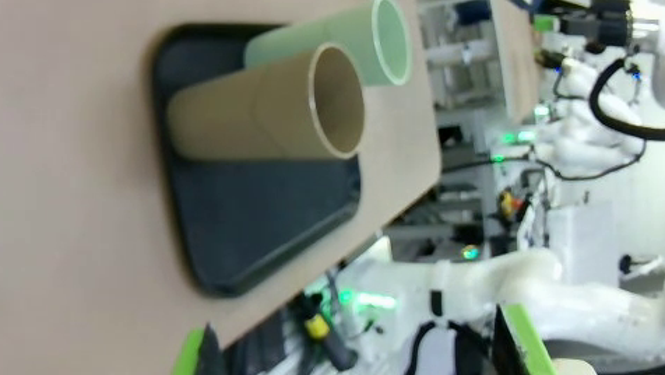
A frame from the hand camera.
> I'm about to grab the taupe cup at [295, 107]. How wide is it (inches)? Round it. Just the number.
3
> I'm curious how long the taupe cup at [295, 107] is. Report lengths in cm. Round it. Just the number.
17
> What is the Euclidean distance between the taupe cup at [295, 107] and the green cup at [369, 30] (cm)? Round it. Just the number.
14
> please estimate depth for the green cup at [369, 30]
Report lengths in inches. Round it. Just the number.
18
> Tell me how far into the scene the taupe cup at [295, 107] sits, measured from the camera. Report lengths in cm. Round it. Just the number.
35
